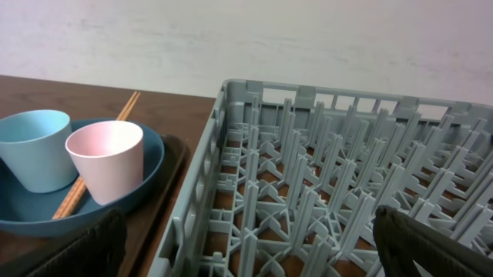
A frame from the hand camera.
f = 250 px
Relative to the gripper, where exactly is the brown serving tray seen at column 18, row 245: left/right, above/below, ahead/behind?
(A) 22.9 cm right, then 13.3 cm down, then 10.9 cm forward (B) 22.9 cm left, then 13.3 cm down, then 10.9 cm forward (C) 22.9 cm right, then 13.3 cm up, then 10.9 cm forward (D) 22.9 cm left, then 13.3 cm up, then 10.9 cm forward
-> B
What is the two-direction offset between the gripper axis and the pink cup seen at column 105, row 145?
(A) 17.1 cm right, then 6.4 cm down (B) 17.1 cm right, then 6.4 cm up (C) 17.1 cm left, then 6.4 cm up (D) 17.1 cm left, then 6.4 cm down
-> D
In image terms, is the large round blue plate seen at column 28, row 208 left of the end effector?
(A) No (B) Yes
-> B
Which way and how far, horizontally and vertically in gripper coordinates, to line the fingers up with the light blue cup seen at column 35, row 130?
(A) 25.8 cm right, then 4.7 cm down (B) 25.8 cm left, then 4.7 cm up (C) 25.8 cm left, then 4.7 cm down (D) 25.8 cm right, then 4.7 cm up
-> C
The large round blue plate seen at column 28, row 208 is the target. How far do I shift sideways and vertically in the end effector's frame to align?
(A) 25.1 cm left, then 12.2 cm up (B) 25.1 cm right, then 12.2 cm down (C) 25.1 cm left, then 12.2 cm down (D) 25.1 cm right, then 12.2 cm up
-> C
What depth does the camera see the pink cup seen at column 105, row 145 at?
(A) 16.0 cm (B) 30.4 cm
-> B
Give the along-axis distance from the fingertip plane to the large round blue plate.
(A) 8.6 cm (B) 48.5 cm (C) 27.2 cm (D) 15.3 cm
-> D
